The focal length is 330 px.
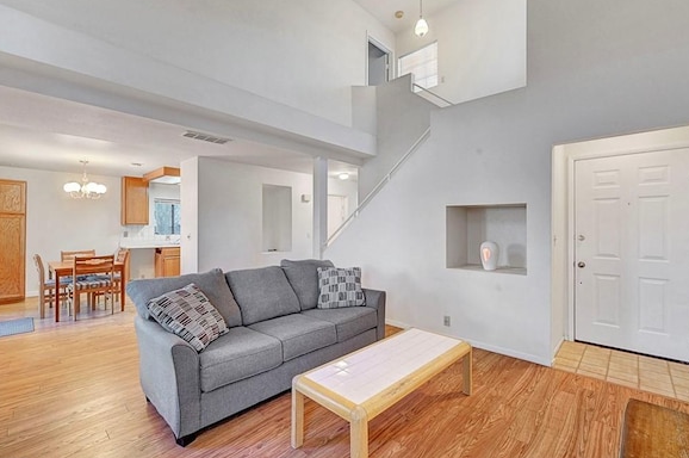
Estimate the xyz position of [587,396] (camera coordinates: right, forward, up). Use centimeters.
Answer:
(189, 257, -130)

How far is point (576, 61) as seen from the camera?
2.96m

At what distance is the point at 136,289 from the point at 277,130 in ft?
8.26

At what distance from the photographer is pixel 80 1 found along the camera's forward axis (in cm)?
270

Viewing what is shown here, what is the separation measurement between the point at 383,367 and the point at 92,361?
2912mm

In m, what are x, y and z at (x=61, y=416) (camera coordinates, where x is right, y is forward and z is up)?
(-1.96, 2.27, -1.30)

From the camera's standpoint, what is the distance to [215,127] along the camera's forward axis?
374 cm

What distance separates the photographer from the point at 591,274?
3543 mm

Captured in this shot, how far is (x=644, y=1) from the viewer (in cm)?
264

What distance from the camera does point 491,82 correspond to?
224 inches

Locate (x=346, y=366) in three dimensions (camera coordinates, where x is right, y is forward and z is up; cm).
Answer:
(1, 209, -88)

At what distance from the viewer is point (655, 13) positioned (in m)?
2.59

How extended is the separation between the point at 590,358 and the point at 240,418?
3298 mm

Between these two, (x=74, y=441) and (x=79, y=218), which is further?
(x=79, y=218)

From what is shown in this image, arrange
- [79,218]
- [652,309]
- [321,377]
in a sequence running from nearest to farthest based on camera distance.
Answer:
[321,377] < [652,309] < [79,218]

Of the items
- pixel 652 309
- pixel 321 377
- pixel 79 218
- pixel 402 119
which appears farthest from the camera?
pixel 79 218

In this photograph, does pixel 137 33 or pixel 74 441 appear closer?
pixel 74 441

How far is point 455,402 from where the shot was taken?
2.48 m

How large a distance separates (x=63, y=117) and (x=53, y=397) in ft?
8.16

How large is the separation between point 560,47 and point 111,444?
466 centimetres

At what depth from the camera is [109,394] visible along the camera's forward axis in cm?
257

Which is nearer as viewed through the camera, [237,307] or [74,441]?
[74,441]

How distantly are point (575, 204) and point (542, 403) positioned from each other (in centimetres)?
222
